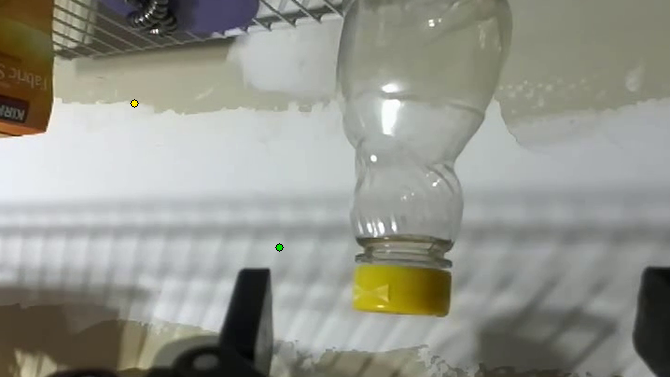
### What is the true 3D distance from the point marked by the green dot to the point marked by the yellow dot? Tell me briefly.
Around 0.247 meters.

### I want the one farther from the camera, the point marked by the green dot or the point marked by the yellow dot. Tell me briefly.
That's the point marked by the yellow dot.

